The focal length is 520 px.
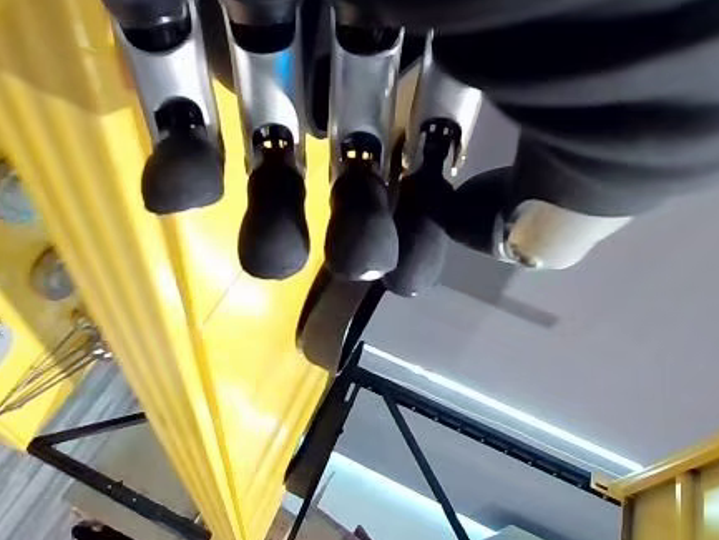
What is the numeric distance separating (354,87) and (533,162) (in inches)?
1.70

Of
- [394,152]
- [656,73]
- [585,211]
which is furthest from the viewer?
[394,152]

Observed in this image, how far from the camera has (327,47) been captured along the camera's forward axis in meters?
0.128

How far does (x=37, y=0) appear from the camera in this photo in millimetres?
139

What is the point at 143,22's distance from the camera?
0.310 ft

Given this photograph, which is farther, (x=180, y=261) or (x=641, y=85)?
(x=180, y=261)

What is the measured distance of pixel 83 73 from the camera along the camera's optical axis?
5.78 inches

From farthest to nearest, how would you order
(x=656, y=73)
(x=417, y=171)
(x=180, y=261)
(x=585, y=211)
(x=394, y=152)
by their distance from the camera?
(x=180, y=261), (x=394, y=152), (x=417, y=171), (x=585, y=211), (x=656, y=73)

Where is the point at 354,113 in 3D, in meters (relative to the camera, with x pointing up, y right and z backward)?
(0.035, -0.001, -0.115)

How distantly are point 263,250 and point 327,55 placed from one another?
0.056 meters

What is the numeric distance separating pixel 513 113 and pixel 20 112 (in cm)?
18.0

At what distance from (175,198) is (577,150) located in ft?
0.264

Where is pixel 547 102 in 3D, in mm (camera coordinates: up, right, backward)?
(20, 23, -65)

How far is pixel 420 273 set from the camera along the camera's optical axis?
12.6cm

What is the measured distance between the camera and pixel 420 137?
4.99 inches

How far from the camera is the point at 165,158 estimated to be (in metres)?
0.110

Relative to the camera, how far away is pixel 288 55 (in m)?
0.111

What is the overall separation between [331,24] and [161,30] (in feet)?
0.122

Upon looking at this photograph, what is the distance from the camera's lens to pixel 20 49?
0.155 meters

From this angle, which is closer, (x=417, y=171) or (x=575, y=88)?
(x=575, y=88)

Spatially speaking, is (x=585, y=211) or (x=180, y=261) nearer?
(x=585, y=211)

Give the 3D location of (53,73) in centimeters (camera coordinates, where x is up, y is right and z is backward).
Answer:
(6.1, -9.4, -15.4)

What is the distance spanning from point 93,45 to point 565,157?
5.17 inches
